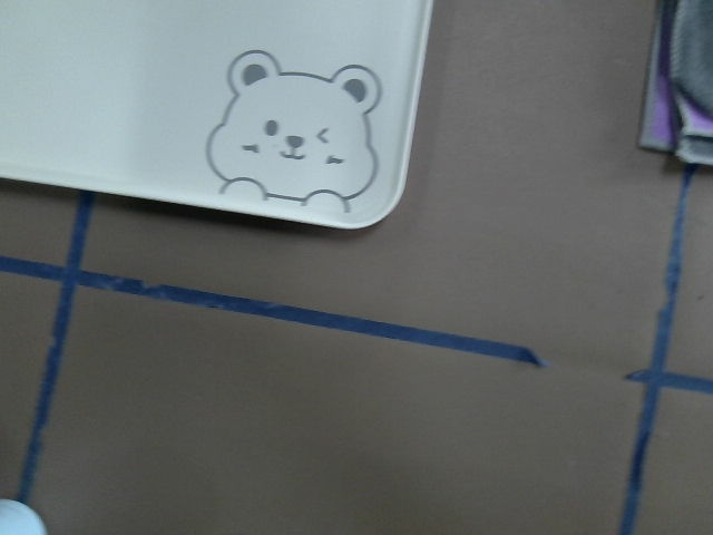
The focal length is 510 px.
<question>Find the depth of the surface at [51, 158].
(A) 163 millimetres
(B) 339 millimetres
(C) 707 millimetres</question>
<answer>B</answer>
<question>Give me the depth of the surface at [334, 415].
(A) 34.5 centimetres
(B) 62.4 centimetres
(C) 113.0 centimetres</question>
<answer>A</answer>
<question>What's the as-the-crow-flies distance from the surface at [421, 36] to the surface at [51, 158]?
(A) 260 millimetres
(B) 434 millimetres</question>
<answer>A</answer>
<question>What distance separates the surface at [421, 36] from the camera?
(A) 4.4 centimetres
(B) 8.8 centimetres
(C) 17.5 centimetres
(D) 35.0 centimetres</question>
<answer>D</answer>
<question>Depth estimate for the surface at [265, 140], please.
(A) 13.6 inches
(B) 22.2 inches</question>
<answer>A</answer>
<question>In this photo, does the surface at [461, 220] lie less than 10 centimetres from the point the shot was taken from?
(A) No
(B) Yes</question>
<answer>A</answer>
